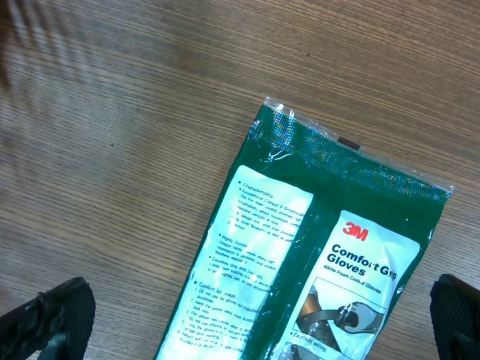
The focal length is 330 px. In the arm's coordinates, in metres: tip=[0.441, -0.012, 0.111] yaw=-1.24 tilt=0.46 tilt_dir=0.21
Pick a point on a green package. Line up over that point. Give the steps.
Green package: at (325, 216)
Spot straight below the gripper: (250, 234)
Offset right in the picture ≈ 0.047 m
Offset up in the picture ≈ 0.011 m
Picture right, in the arm's axes = (cos(yaw), sin(yaw)) = (cos(-1.24), sin(-1.24)) = (0.325, -0.946)
Picture up, in the arm's axes = (-sin(yaw), cos(yaw)) = (0.946, 0.325)
Move = offset right × picture right + offset up × picture up = 0.047 × (0.325, -0.946) + 0.011 × (0.946, 0.325) = (0.026, -0.041) m
Goal = tip + move = (0.441, -0.012) + (0.026, -0.041) = (0.467, -0.053) m
Distance to move = √(0.026² + (-0.041)²) = 0.049 m
Lined up to begin with (within 0.02 m)? 0.049 ≥ 0.02, so no
